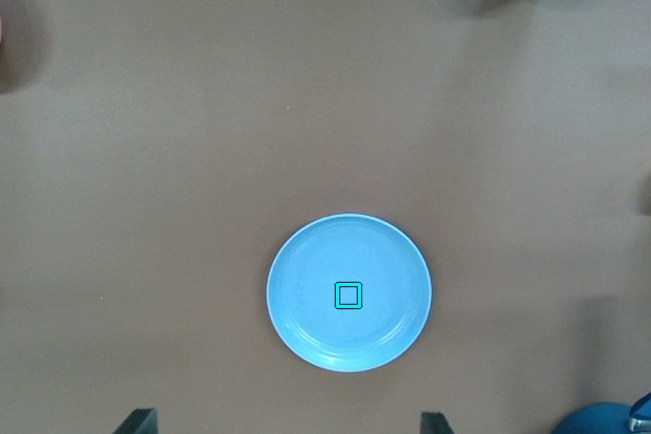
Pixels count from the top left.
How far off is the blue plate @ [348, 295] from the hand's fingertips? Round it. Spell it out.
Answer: forty centimetres
